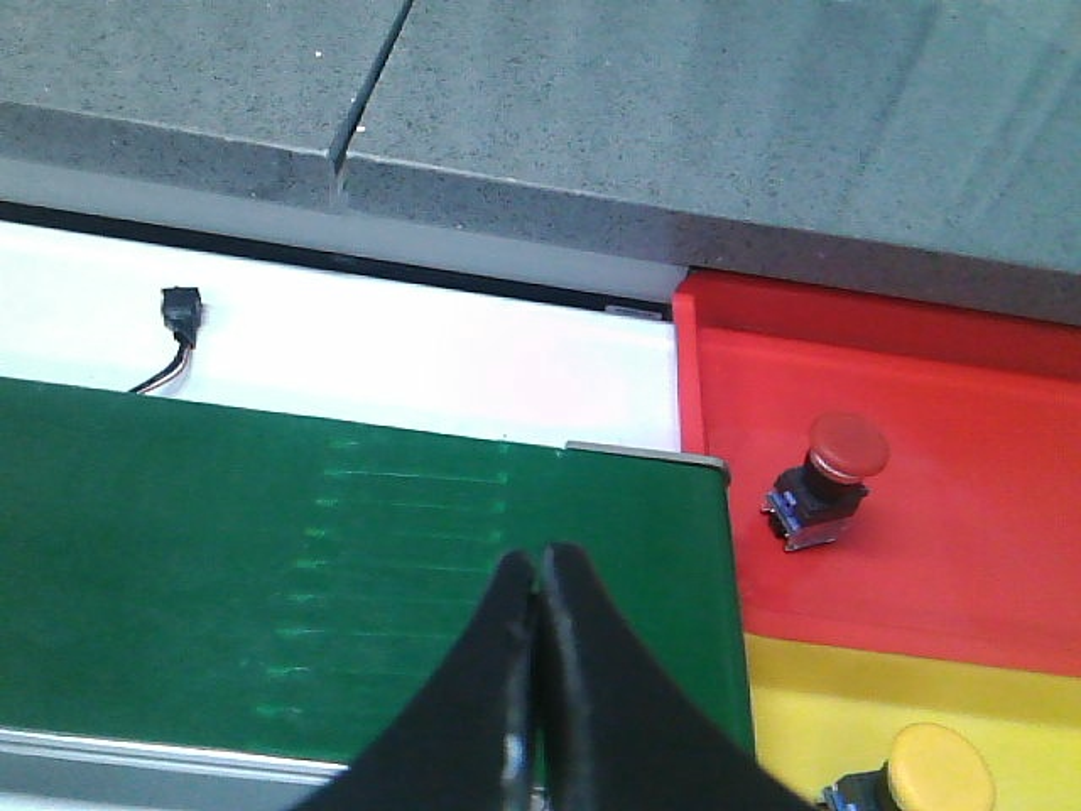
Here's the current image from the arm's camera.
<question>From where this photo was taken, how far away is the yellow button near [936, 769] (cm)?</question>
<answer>30.1 cm</answer>
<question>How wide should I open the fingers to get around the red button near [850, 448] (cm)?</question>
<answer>3.6 cm</answer>
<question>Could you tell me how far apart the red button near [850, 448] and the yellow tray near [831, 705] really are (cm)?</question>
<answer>11.9 cm</answer>
